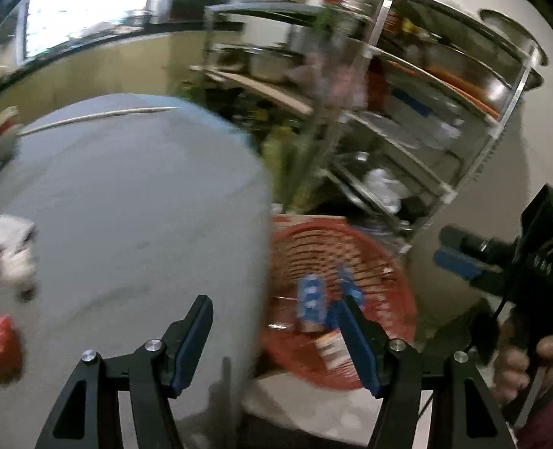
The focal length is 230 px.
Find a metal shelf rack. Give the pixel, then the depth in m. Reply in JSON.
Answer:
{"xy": [399, 149], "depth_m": 0.443}

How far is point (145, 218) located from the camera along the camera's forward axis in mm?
227

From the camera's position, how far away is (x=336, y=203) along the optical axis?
0.817 m

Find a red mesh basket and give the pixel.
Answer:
(396,302)

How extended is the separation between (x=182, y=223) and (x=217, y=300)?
9.4cm

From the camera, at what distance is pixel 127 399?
0.114 m

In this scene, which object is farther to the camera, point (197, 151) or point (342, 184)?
point (342, 184)

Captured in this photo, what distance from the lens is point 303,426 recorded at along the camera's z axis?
7.86 inches

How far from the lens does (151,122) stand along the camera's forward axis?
0.359 meters

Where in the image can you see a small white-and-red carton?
[331,349]

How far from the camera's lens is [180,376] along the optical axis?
0.198ft

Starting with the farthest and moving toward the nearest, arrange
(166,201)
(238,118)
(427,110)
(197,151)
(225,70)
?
1. (238,118)
2. (225,70)
3. (427,110)
4. (197,151)
5. (166,201)

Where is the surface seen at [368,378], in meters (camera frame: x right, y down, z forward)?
(0.032, 0.053, 0.064)

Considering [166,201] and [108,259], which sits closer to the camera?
[108,259]

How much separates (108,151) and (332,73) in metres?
0.480

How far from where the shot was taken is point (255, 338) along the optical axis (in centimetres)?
17.8

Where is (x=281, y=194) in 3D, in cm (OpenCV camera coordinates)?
(1.7, -9.9, 76.3)

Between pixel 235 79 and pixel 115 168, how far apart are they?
58.1cm

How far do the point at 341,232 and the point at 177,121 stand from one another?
34.5 centimetres

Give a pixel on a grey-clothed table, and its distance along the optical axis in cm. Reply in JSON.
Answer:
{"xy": [133, 214], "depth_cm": 22.6}

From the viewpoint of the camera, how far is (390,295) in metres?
0.345
